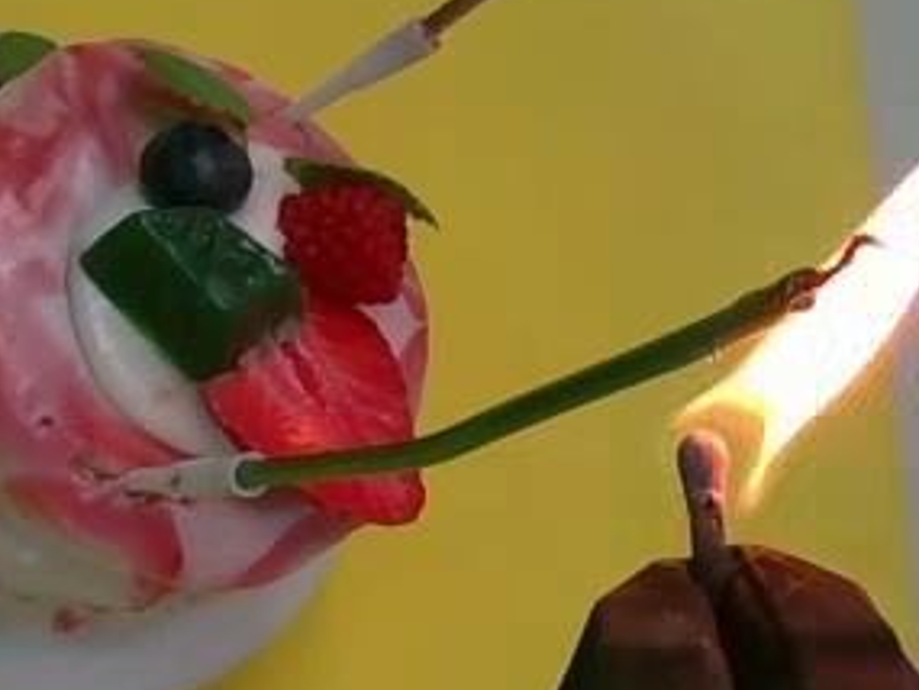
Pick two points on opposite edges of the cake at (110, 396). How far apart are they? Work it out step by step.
Real span: about 8.2 cm
Edges: (105, 615), (119, 44)
Apparent span = sqrt((119 - 105)^2 + (615 - 44)^2) = 571 px
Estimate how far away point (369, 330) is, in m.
0.184
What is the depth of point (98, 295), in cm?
16.6
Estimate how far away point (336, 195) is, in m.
0.176
